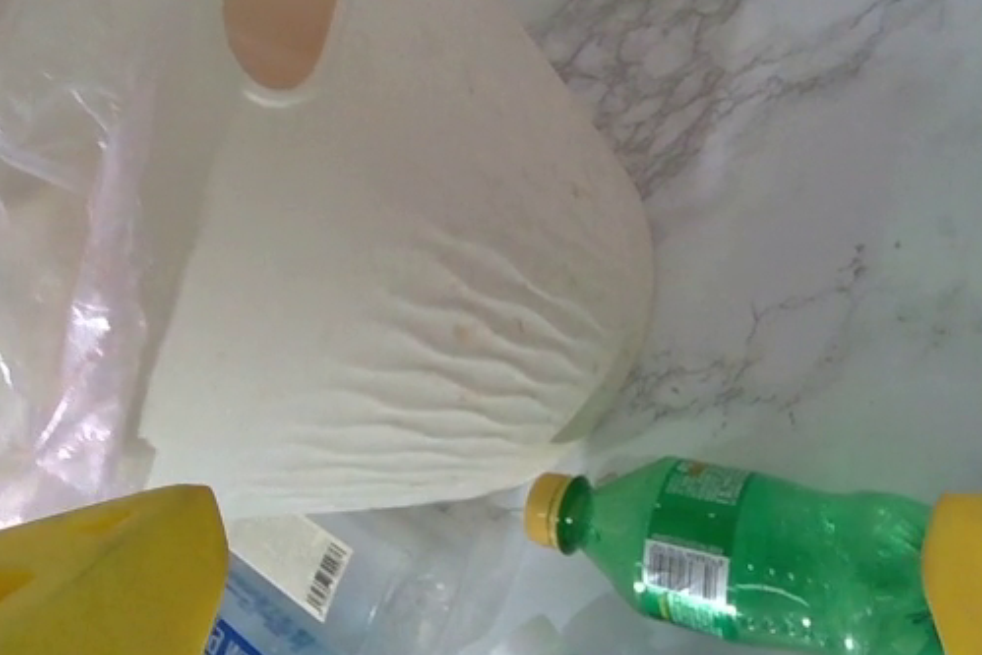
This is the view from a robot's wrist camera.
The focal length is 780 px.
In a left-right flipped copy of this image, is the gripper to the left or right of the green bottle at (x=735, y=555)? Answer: Right.
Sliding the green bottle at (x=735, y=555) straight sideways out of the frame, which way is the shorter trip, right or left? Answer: Right.
